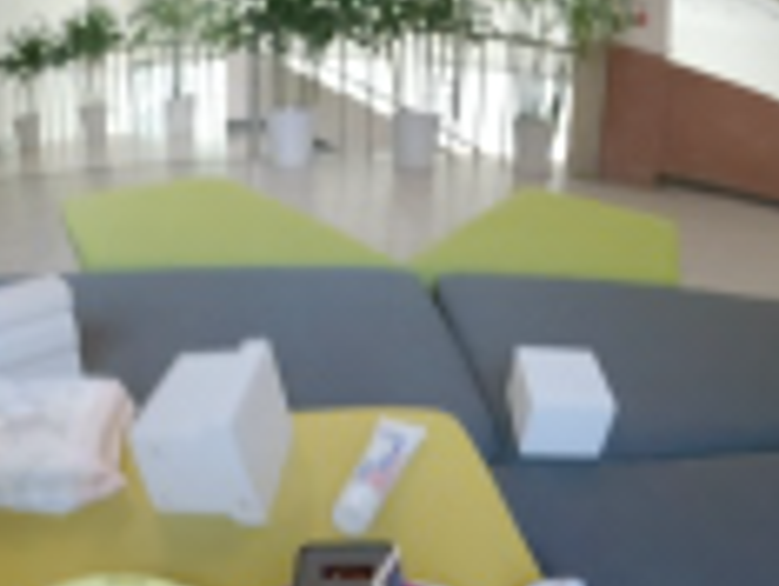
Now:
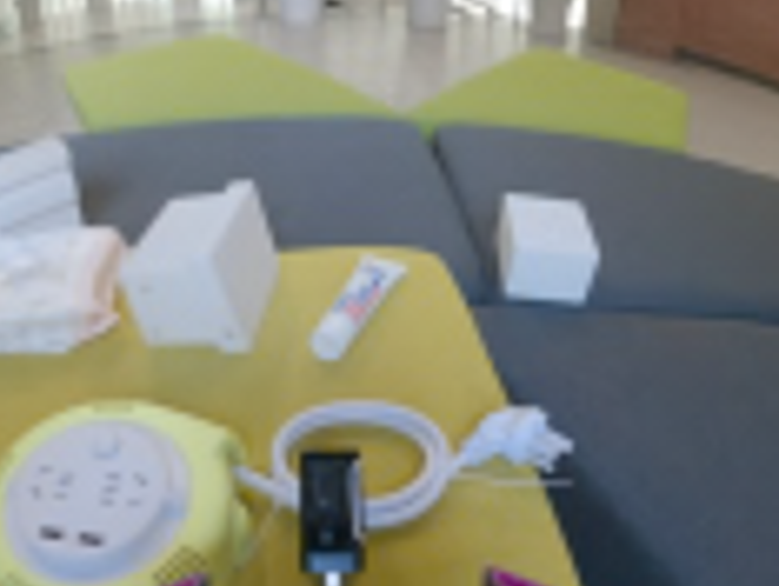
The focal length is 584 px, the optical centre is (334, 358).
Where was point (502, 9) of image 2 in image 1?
[488, 149]
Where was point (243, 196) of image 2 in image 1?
[258, 356]
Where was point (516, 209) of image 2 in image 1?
[529, 364]
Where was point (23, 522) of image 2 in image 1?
out of view
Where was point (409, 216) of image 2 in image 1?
[418, 372]
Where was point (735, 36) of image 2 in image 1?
[715, 154]
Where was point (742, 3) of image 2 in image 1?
[721, 118]
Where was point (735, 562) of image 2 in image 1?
out of view
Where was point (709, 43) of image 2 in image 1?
[689, 165]
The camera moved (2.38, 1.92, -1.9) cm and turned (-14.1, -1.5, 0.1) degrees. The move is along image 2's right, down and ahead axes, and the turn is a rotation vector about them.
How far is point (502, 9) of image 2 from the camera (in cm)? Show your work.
Same point in image 1: (488, 149)
Lens distortion: too large to triangulate
Depth: about 409.9 cm
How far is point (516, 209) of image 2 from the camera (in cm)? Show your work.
Same point in image 1: (529, 364)
Lens distortion: too large to triangulate
Depth: about 53.5 cm
